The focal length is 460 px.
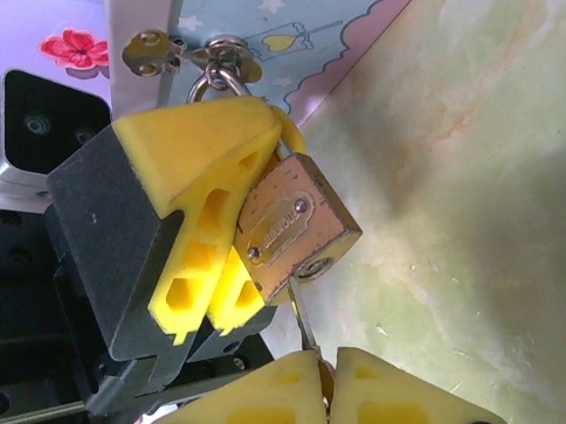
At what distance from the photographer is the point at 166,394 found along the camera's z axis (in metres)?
0.14

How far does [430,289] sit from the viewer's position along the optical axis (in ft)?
0.37

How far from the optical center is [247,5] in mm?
115

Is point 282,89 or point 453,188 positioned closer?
point 453,188

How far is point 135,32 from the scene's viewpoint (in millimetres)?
123

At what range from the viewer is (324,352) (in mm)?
177

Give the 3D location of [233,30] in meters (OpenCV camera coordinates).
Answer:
(-0.014, -0.050, 0.125)

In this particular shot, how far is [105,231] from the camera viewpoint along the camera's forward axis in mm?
114

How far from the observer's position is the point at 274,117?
118 mm

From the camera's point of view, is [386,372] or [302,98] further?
[302,98]

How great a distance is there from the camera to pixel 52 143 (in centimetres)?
17.2

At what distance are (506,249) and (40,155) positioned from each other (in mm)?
154

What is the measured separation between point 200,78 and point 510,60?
87 millimetres

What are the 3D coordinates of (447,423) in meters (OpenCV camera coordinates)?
(0.023, 0.030, 0.063)

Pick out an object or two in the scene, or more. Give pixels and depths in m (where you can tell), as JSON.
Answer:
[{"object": "brass padlock", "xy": [297, 226], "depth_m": 0.109}, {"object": "thin grey key", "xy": [304, 322]}]

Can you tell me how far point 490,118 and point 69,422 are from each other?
13.0 cm

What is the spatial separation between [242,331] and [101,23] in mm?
802

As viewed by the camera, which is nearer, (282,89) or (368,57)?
(368,57)
